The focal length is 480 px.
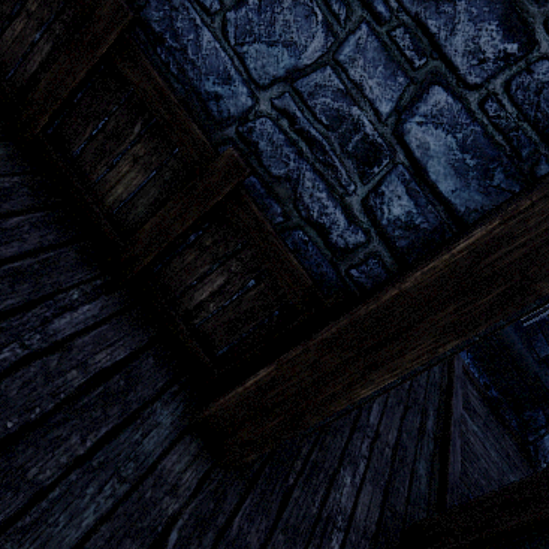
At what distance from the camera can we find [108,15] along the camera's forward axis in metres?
2.48

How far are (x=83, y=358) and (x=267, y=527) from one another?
4.54ft

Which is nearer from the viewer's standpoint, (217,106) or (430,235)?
(430,235)

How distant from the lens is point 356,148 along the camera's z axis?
7.45 ft

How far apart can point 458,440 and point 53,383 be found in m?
4.33

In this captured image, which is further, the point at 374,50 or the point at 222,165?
the point at 222,165

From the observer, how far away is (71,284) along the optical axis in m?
2.74

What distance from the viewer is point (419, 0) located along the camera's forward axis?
198 centimetres

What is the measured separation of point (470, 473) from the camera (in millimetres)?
5029

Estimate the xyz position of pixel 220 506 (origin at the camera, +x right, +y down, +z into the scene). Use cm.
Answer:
(-27, 121, 267)

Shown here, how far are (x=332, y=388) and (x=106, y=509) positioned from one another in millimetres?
1119

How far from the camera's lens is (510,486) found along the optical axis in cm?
319

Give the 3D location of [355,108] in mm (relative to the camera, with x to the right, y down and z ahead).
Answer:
(396, -805, 2220)

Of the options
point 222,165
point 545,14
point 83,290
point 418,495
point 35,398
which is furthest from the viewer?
point 418,495

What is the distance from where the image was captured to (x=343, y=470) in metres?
3.61

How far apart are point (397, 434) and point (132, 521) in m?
2.87

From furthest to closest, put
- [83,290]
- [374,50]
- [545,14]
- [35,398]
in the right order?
[83,290] > [35,398] > [374,50] > [545,14]

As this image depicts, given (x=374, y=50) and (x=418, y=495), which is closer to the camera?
(x=374, y=50)

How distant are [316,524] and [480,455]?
10.6 feet

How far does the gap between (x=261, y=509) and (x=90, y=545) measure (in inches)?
40.5

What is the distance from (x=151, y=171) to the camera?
8.99 ft

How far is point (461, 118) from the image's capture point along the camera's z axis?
6.74 feet

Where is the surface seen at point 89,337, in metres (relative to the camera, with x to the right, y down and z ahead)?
(-0.95, 0.31, 2.63)
